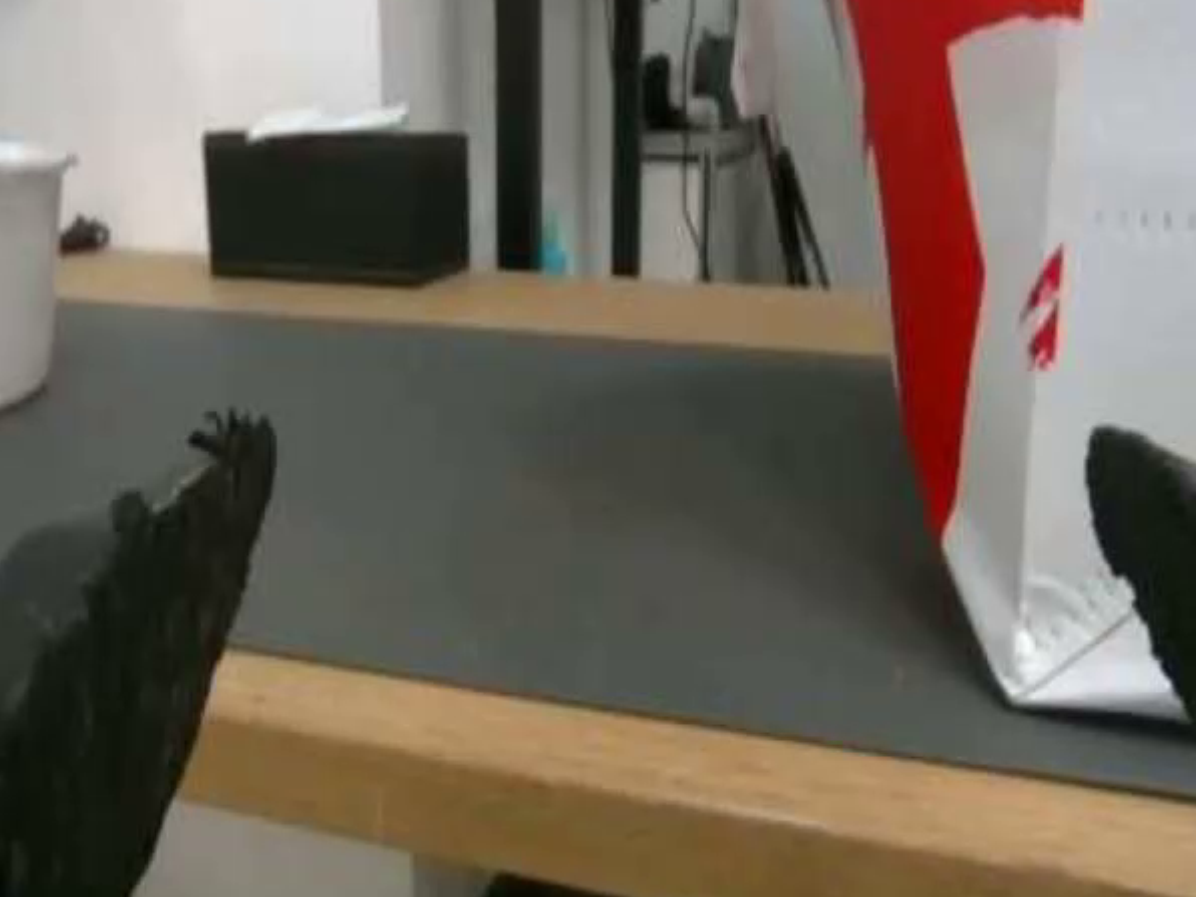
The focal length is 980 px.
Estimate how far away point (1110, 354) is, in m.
0.251
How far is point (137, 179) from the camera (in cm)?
101.4
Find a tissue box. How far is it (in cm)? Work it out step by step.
Pixel: (358, 203)
Endpoints: (207, 208), (466, 208)
Span in pixels = 466 - 207 = 259 px
Physical span ≈ 22.5 cm
Depth = focal length · physical span / span in pixels = 980 · 22.5 / 259 = 85.1 cm
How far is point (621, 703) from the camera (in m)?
0.277
